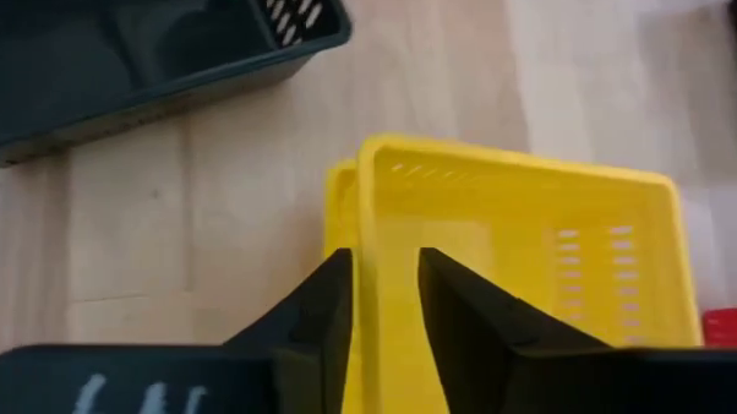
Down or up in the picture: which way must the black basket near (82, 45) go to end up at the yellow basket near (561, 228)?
down
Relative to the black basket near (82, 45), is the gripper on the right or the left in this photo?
right
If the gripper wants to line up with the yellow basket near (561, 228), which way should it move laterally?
right
